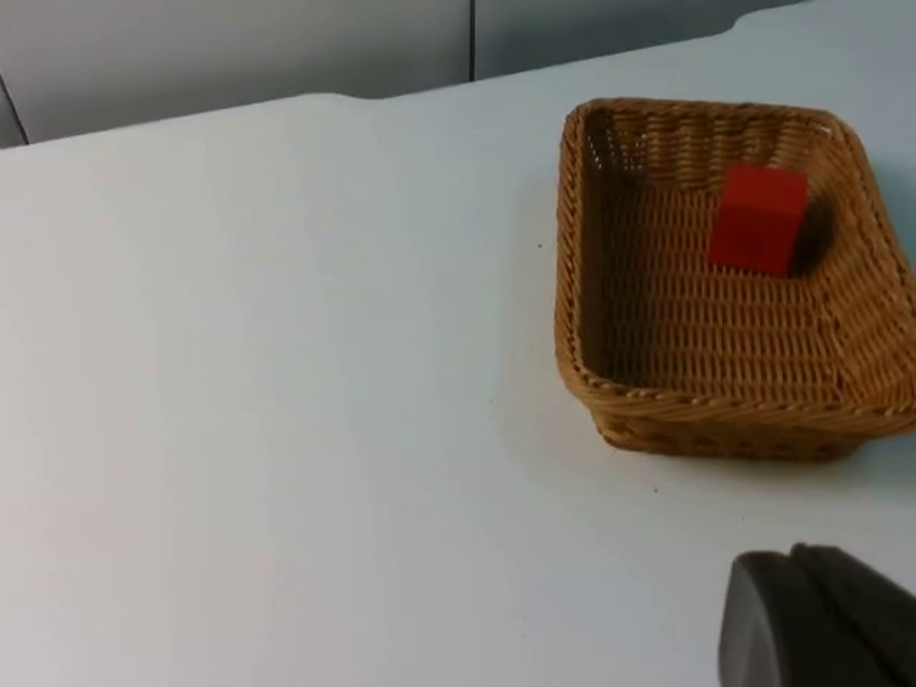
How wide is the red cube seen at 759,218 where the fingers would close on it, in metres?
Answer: About 0.051 metres
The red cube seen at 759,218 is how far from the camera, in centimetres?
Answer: About 55.6 centimetres
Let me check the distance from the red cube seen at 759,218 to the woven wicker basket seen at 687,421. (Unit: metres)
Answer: About 0.176 metres
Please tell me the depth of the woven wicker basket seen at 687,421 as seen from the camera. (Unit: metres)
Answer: About 0.450 metres
